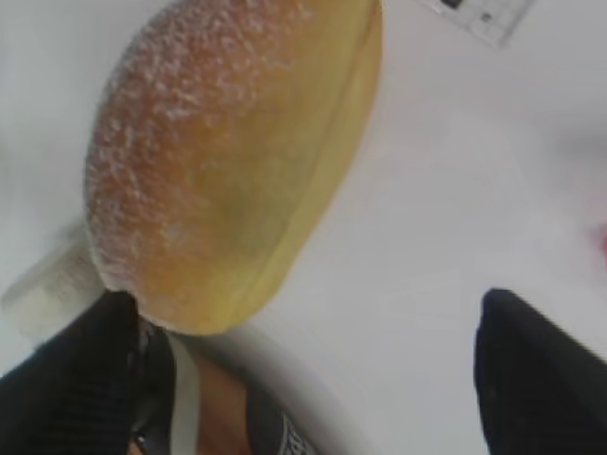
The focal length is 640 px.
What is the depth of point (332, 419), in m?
0.252
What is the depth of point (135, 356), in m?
0.117
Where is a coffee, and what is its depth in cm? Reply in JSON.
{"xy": [230, 438], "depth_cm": 21.1}
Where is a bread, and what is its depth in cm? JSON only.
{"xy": [230, 138], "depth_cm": 13.8}
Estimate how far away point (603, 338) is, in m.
0.213
